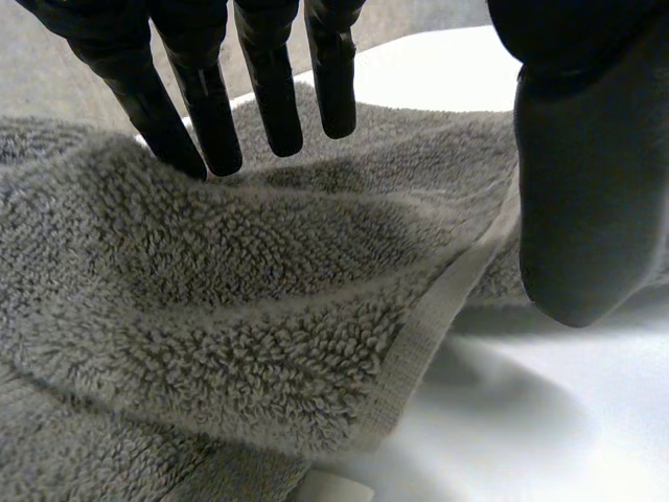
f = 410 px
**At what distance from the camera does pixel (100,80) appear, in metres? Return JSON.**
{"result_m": 0.586}

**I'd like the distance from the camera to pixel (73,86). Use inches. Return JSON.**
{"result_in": 22.4}

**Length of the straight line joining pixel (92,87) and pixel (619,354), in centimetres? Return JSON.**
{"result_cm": 68.4}

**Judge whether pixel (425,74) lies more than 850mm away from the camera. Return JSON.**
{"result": false}

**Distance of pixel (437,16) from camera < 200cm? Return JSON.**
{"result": true}

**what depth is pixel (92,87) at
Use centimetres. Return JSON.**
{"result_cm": 58.3}

